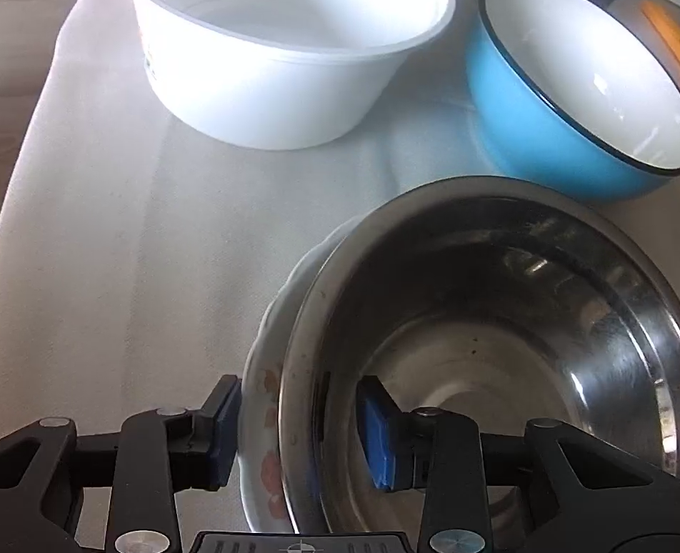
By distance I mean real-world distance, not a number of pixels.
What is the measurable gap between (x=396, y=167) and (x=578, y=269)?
4.25 inches

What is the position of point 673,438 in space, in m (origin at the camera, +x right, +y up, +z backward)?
(0.128, -0.062, -0.169)

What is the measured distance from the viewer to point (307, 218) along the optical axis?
23.2cm

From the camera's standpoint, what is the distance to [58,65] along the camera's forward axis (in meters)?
0.229

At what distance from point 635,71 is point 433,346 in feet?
0.740

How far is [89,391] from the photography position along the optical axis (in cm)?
17.5

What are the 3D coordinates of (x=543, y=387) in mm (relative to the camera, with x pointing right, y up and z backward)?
(80, -44, -196)

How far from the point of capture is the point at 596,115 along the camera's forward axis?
11.88 inches

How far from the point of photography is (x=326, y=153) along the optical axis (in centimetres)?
25.1

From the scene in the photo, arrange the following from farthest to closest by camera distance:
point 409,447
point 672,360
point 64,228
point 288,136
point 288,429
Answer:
1. point 288,136
2. point 64,228
3. point 672,360
4. point 288,429
5. point 409,447

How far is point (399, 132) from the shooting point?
272 millimetres

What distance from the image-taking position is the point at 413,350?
18.9 cm

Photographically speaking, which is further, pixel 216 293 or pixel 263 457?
pixel 216 293

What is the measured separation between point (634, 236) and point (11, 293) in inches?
13.07

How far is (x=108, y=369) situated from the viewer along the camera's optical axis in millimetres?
180

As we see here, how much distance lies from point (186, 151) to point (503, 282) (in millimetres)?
147

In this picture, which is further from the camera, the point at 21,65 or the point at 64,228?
the point at 21,65

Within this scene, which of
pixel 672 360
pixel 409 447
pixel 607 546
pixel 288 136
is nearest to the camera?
pixel 607 546

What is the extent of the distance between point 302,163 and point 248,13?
0.105m

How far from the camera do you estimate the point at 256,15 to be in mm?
274

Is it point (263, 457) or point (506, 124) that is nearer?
point (263, 457)

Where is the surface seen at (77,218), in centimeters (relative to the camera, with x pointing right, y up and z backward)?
(-10.8, 2.4, -20.0)

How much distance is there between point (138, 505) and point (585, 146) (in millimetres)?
212
